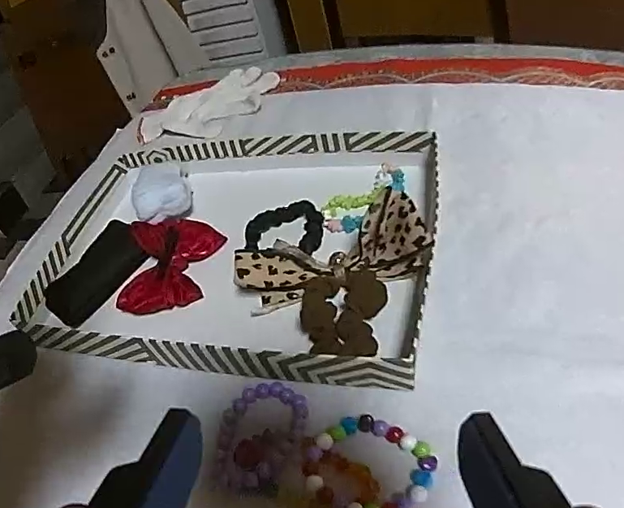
Quick check: how far is the surface at (417, 375) from the surface at (215, 197)? Answer in inches. Answer in JSON.
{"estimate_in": 10.5}
Measured from the camera, is the surface at (94, 342) farther than the surface at (79, 97)? Answer in JSON.
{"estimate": false}
How far apart are the surface at (94, 342) and the surface at (562, 457) in real space, point to point? Answer in inches. Answer in JSON.
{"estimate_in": 12.7}
the surface at (417, 375) vs the surface at (511, 175), which is further away
Answer in JSON.
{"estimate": "surface at (511, 175)"}
How far does the camera sit from the surface at (562, 457)? Answer in inches. Answer in JSON.
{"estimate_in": 9.2}
For this image, is the surface at (146, 191) less than 40 inches away from the camera? Answer in JSON.
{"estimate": true}
